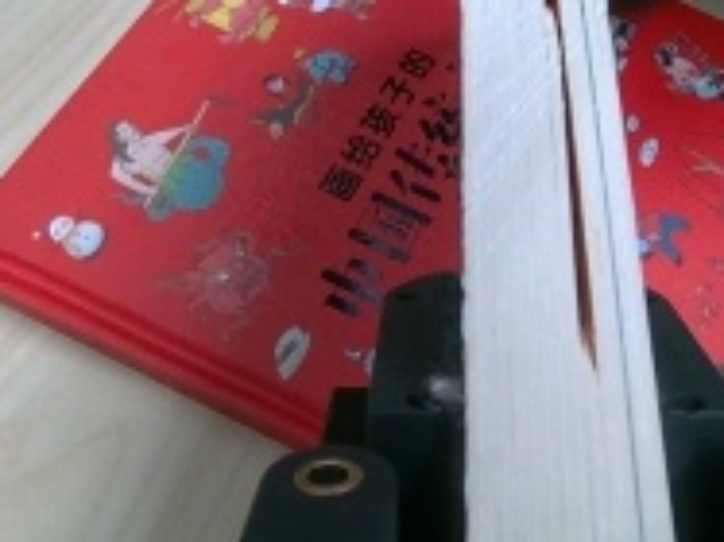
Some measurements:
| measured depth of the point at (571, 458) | 0.073 m |
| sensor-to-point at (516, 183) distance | 0.091 m |
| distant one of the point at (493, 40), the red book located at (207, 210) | the red book located at (207, 210) |
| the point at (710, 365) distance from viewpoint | 0.084 m |
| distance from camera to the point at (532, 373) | 0.078 m |
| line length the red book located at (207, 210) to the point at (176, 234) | 0.010 m |
